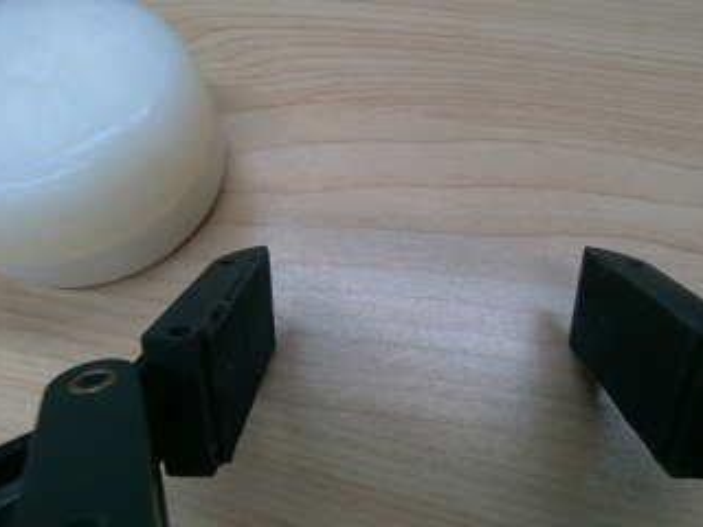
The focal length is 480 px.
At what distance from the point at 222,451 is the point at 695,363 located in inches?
2.62

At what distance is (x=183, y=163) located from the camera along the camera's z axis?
10.0 centimetres

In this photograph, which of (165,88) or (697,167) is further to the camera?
(697,167)

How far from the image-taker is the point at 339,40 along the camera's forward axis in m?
0.155

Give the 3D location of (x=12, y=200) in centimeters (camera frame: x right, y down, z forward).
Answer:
(-6.0, -1.1, 8.8)

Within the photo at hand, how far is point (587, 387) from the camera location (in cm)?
10.0

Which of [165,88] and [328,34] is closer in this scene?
[165,88]

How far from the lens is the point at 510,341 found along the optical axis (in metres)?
0.106

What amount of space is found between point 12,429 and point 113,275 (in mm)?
36

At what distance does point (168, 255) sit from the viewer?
0.120m

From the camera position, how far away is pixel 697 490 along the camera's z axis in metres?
0.086

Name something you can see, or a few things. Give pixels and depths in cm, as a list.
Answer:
- soap (51, 137): 9.0 cm

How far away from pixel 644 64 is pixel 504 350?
11.0 centimetres

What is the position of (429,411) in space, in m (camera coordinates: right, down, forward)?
(0.017, 0.031, 0.100)

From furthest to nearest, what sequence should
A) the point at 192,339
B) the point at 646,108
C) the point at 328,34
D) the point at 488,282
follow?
the point at 328,34
the point at 646,108
the point at 488,282
the point at 192,339

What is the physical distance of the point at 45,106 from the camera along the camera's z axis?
9.2 cm

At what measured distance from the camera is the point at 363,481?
0.309ft

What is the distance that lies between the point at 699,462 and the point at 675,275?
6.2 cm
